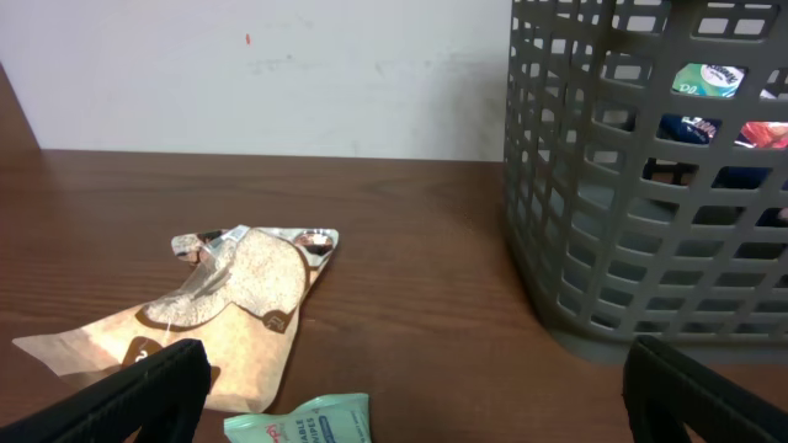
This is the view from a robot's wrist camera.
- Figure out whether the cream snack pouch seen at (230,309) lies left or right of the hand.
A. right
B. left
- B. left
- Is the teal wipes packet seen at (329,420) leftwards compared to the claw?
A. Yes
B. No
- A. Yes
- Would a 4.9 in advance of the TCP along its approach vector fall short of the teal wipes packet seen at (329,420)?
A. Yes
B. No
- B. No
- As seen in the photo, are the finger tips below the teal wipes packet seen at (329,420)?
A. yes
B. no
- B. no
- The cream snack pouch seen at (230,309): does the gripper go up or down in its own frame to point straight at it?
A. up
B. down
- B. down
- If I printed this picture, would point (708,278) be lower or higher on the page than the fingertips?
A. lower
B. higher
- B. higher
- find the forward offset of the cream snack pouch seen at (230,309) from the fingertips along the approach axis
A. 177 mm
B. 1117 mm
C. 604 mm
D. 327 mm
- A. 177 mm
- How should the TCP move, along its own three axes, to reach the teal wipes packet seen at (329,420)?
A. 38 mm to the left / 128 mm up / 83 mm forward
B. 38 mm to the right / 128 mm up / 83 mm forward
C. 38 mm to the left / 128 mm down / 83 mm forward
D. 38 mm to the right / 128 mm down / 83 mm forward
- C. 38 mm to the left / 128 mm down / 83 mm forward
